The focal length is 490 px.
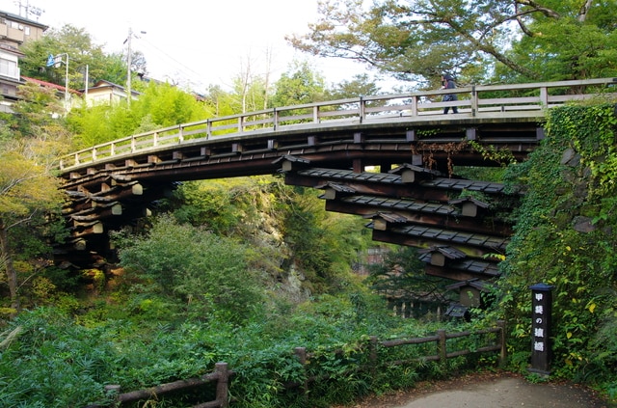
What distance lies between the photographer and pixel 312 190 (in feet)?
87.8

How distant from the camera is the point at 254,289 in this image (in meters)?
11.9

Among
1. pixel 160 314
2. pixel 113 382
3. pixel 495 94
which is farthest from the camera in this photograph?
pixel 495 94

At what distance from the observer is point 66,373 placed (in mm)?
4410

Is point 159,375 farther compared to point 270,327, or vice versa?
point 270,327

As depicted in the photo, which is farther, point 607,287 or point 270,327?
point 270,327

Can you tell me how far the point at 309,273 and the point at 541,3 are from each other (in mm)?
15455

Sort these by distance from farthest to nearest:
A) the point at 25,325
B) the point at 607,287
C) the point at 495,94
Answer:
the point at 495,94 → the point at 607,287 → the point at 25,325

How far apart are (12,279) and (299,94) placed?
78.0ft

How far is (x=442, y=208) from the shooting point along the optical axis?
1071 centimetres

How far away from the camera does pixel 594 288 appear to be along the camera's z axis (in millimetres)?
7668

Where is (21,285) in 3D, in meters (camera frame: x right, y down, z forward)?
(-10.19, 2.91, 17.27)

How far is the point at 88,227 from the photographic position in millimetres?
19594

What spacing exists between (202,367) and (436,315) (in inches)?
441

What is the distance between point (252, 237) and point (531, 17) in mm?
14864

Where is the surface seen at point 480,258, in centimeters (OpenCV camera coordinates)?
(356, 114, 1005)

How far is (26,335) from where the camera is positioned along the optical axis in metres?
6.02

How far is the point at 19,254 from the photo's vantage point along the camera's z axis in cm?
1752

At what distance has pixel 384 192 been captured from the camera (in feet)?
39.0

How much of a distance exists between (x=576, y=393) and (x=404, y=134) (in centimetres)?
689

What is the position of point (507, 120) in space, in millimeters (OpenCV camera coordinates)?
(4197, -1768, 10242)

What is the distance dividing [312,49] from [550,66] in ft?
35.1

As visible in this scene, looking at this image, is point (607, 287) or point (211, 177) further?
point (211, 177)
